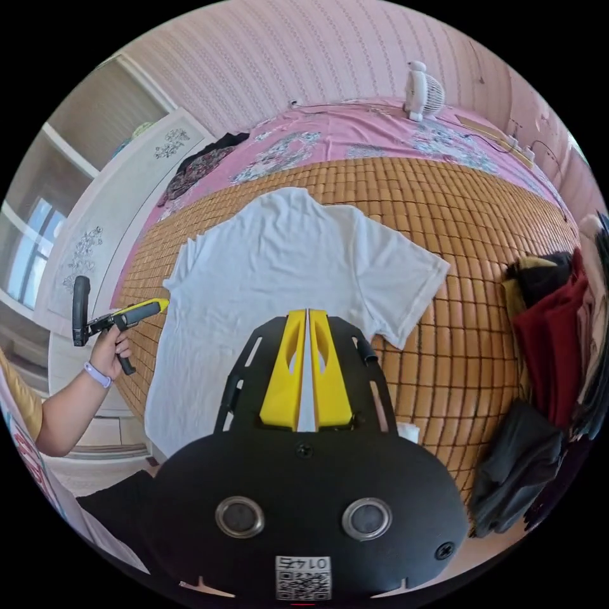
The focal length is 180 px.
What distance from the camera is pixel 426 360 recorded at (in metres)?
0.221

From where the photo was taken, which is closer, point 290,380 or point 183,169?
point 290,380

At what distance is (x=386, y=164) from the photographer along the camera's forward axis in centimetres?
37.0

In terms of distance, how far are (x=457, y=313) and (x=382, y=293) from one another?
13.1 cm

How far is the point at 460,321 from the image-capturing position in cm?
21.8

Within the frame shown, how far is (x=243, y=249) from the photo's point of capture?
409mm

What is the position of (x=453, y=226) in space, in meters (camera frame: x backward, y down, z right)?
(-0.263, -0.173, 0.306)

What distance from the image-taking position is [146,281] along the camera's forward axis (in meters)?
0.604

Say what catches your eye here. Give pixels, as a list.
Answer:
- bamboo mat (469, 209)

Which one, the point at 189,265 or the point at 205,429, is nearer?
the point at 205,429

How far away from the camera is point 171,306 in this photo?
0.439 meters

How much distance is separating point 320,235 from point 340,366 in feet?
1.059

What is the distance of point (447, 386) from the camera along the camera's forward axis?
0.197 metres

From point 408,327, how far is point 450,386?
0.113 m

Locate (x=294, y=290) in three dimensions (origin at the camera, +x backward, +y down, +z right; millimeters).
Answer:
(-326, -37, -17)

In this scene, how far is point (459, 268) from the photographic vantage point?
0.788 feet

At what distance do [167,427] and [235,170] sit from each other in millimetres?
1027

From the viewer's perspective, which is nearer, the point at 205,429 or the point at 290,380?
the point at 290,380
